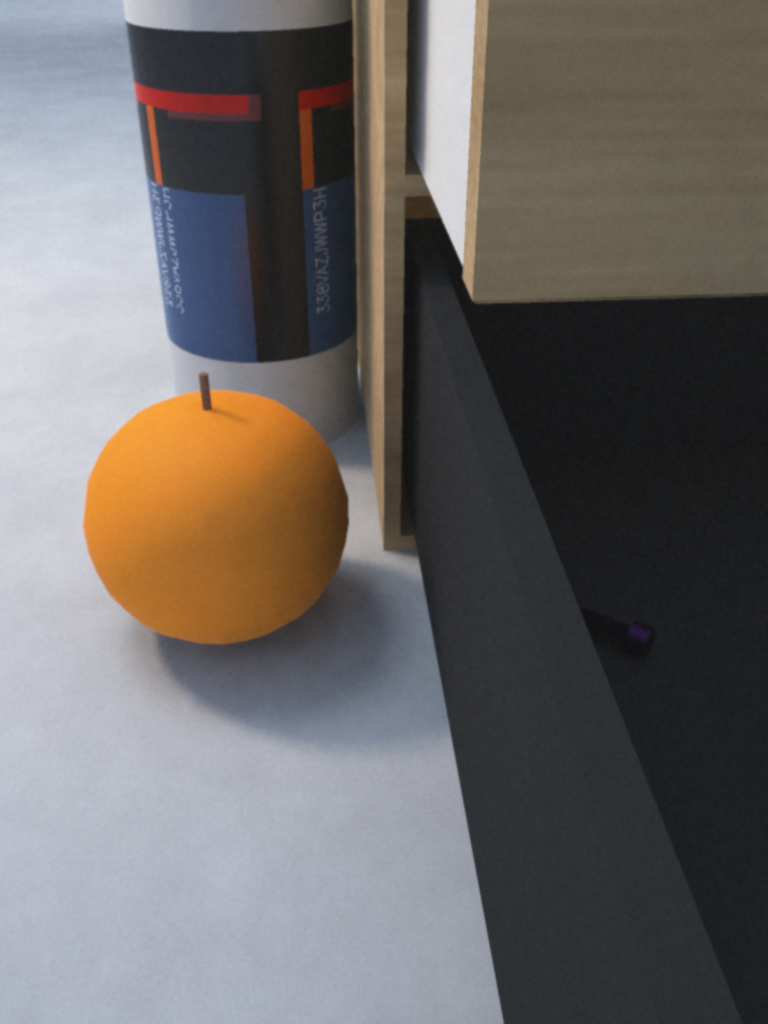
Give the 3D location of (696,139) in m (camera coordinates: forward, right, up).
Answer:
(0.159, 0.052, 0.062)

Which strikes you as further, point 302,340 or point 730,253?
point 302,340

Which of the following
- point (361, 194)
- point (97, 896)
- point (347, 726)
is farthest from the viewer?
point (361, 194)

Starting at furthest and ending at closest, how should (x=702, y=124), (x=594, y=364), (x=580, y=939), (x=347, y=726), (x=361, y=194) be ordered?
(x=361, y=194) > (x=594, y=364) > (x=347, y=726) > (x=702, y=124) > (x=580, y=939)

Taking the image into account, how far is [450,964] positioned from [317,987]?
28mm

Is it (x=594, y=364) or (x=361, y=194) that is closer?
(x=594, y=364)

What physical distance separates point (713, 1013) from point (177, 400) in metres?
0.209

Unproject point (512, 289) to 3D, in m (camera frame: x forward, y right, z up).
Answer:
(0.171, 0.023, 0.040)

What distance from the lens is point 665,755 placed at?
9.22 inches

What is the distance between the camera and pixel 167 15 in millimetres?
293

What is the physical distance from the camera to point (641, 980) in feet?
0.320

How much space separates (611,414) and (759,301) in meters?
0.064

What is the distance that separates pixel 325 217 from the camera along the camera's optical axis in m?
0.335

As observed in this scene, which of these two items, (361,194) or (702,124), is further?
(361,194)

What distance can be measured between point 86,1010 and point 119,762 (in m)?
0.065

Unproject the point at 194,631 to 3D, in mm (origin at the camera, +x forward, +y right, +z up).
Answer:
(255, -51, -32)

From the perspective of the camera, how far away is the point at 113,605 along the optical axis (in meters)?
0.296

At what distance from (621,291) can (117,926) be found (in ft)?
0.547

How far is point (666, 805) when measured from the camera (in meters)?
0.221

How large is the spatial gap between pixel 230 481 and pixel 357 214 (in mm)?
201

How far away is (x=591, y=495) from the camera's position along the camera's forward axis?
334mm

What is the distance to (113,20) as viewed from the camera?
1.590 meters

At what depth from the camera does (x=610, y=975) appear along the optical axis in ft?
0.357
